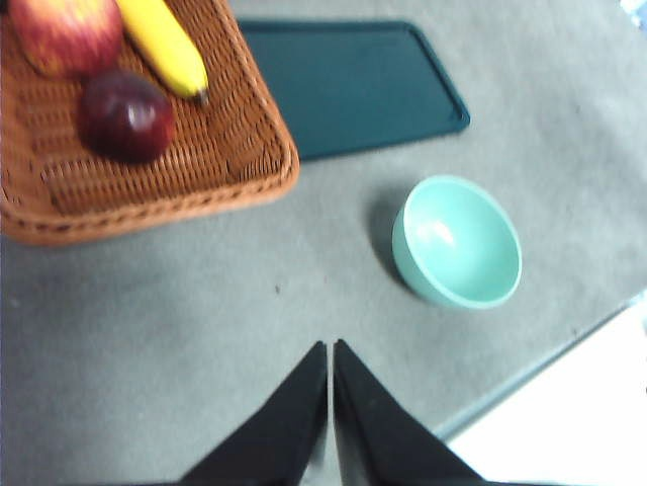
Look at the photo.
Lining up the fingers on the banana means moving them 13.6 centimetres left and 10.0 centimetres up.
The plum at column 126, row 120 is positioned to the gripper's left.
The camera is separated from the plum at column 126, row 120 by 29.8 centimetres.
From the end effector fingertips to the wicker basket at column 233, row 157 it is 28.1 centimetres.
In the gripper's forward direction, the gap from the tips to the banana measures 28.2 centimetres.
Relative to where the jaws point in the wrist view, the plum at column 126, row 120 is 4.1 centimetres up.
